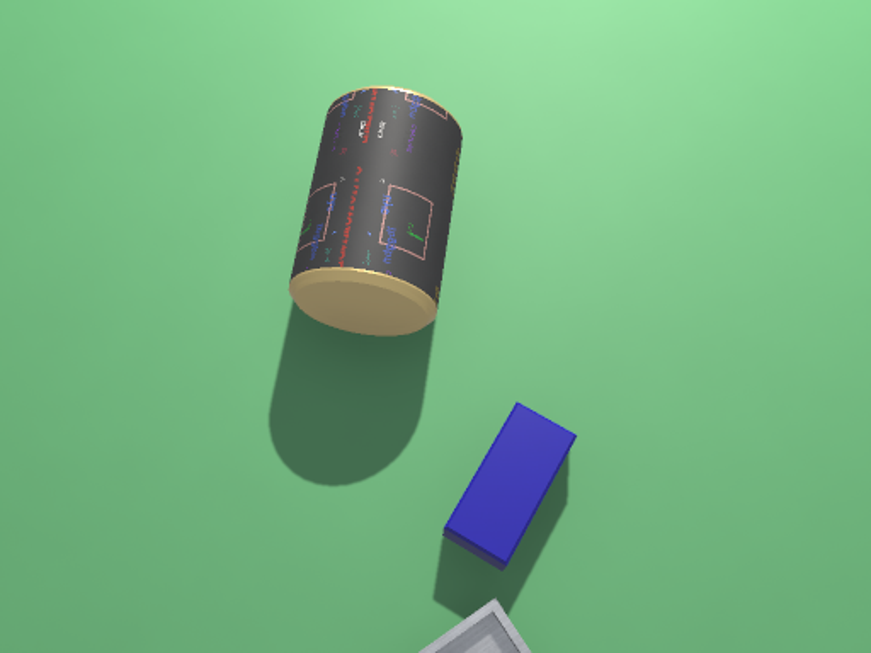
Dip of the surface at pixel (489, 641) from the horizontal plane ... 0°
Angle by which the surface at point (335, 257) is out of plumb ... 73°
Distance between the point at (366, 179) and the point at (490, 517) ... 6.7 in
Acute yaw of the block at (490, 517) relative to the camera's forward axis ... 29°
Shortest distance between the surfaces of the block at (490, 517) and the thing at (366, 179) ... 2.3 in
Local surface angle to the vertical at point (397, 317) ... 0°
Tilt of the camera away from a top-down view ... 22°
